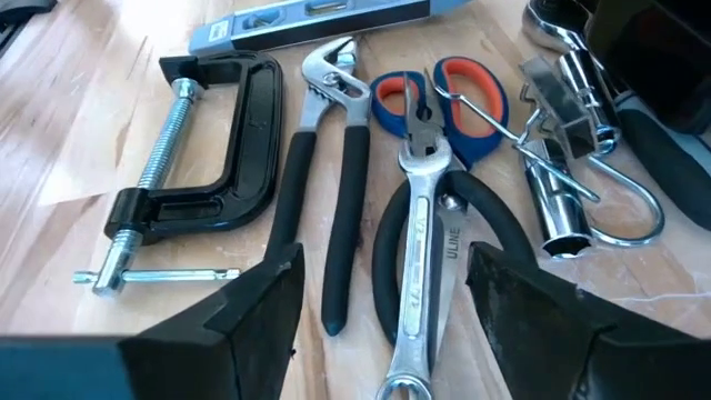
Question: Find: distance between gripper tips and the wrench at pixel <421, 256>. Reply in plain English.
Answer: The wrench at pixel <421, 256> is located 45 mm from the end effector's fingertips.

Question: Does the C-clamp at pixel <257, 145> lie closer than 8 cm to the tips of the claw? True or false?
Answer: false

